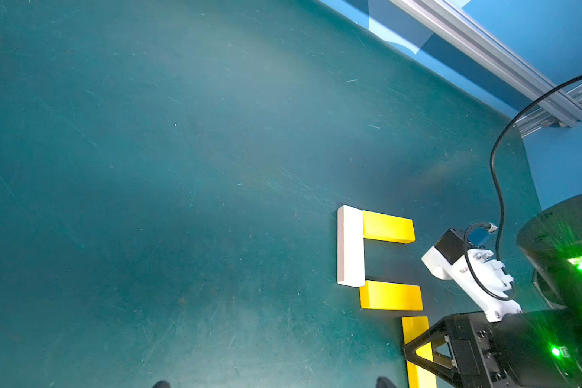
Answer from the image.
Operator: How much should the claw move across and up or down to aim at the yellow block @ column 421, row 379 (meters)? A rough figure will do.
Robot: 0.17 m right / 0.18 m down.
Operator: the depth at the yellow bar @ column 381, row 296 (meters)? A rough figure will do.
Robot: About 0.28 m.
Operator: The yellow bar @ column 381, row 296, relative to the gripper: left side or right side?
Robot: Right.
Operator: Moving forward 0.07 m along where it's aimed, does the hand stay short of the yellow block @ column 421, row 379?
Robot: Yes.
